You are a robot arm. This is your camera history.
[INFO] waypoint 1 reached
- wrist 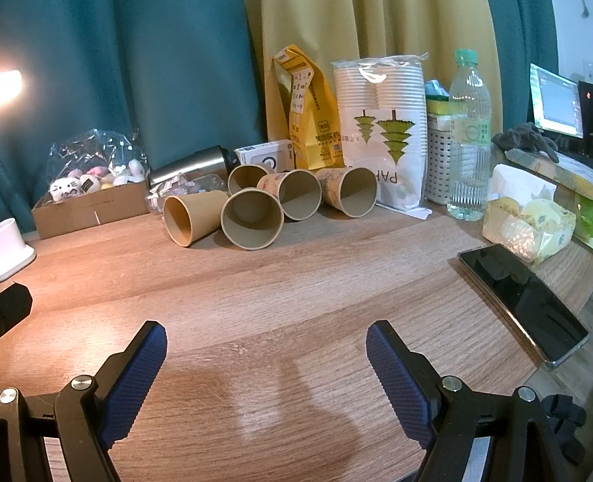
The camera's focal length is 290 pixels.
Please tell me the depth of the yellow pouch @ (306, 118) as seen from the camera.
46.6 cm.
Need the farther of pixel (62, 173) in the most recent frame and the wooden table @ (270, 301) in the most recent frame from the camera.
Pixel (62, 173) in the most recent frame.
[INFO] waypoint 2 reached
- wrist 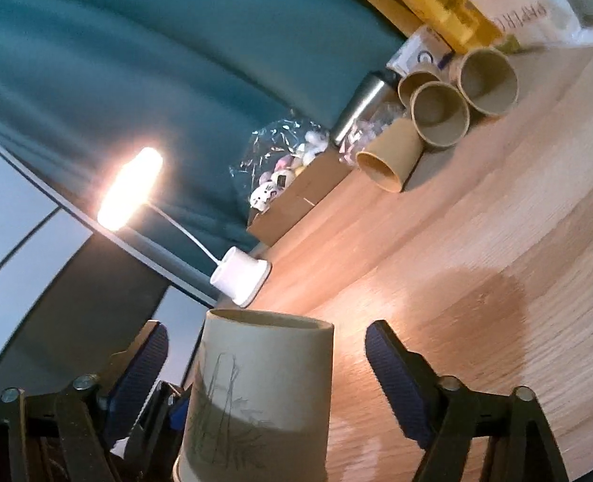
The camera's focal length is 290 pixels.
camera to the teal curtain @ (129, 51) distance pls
46.2 cm.
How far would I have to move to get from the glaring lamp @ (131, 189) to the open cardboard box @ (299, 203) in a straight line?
31.3 cm.
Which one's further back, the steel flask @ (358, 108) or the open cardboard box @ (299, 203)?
The open cardboard box.
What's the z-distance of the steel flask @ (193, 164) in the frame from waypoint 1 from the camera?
50.9 cm.
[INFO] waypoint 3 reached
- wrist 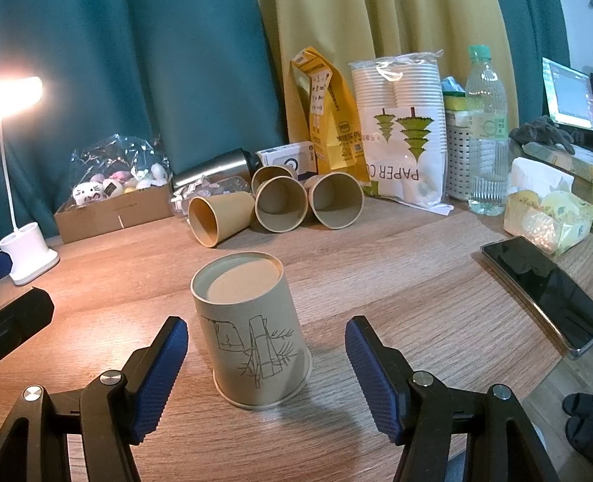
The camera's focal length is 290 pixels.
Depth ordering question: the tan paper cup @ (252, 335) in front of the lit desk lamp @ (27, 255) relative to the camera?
Yes.
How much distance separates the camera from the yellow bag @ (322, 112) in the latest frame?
47.2 cm.
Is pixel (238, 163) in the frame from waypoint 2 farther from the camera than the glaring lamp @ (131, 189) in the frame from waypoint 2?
Yes.
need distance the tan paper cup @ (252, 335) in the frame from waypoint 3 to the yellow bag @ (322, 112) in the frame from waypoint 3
43.2 cm.
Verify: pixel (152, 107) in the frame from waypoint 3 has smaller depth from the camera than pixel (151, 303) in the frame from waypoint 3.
No.
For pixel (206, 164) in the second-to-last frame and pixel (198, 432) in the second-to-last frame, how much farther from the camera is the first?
54.7 cm.
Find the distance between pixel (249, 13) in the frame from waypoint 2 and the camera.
39.8 cm.
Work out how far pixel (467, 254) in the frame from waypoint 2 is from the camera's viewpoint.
20.3 cm.
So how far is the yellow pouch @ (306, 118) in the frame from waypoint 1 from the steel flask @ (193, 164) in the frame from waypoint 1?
22.6 cm.
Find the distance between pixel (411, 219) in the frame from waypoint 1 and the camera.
38.5 cm.
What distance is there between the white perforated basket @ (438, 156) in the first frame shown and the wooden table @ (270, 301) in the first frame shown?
32.4 cm.
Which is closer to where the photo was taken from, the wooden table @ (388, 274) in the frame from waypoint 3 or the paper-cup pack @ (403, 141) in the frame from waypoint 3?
The wooden table.
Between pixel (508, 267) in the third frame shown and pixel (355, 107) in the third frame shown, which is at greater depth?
Pixel (355, 107) in the third frame shown.
